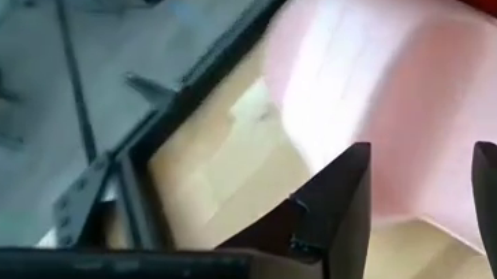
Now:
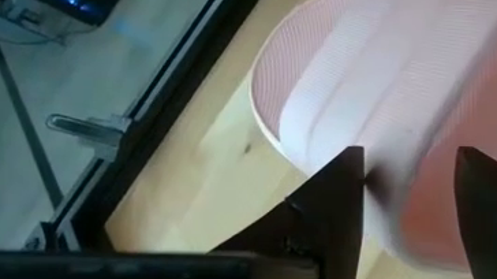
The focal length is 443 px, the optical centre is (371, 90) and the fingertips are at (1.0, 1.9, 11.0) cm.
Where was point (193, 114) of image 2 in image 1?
[227, 85]
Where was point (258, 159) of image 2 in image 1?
[268, 126]
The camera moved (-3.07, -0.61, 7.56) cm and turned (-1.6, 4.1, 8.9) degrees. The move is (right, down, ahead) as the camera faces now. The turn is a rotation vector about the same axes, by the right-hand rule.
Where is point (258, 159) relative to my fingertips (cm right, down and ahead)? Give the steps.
Same point in image 1: (268, 126)
Lens distortion: small
Without the rotation = (268, 126) rotated by (1.6, -4.1, -8.9) degrees = (240, 132)
Disparity in y = 132 - 159 = -27 px
Pixels from centre = 132 - 90 = 42 px
Depth = (focal length * move down - pixels from centre * move ahead) / disparity = (443 * (-0.61) - 42 * 7.56) / (-27) = (-270.23 - 317.52) / (-27) = -587.75 / (-27) = 21.8 cm
Right of the camera = (x - centre x) * depth / focal length = (258 - 371) * 21.8 / 443 = -5.6 cm
Down from the camera = (y - centre y) * depth / focal length = (159 - 90) * 21.8 / 443 = 3.4 cm
Offset = (right, down, depth) - fingertips = (-5.6, 3.4, 21.8) - (1.0, 1.9, 11.0) = (-6.6, 1.5, 10.8) cm
If I closed now, would that point be between the fingertips? no
